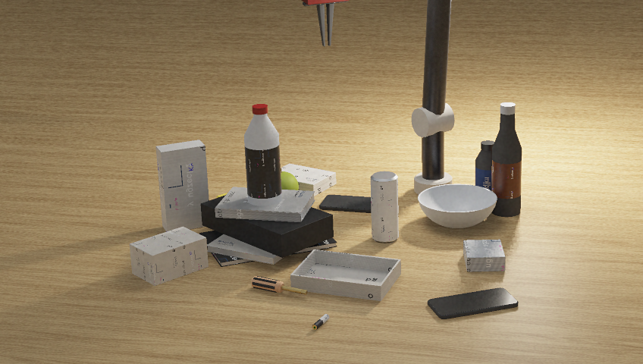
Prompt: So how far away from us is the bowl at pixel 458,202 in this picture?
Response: Its depth is about 2.61 m.

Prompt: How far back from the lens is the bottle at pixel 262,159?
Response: It's 2.40 m away.

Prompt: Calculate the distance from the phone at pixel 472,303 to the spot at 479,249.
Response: Around 0.19 m, point to point.

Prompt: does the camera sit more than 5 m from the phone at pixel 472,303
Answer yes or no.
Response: No

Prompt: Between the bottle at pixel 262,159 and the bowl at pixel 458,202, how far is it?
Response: approx 0.46 m

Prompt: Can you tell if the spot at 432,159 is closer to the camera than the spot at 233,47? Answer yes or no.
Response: Yes

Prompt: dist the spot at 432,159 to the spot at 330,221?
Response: It's about 0.35 m.

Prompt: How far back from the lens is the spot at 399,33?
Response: 4.08 m.

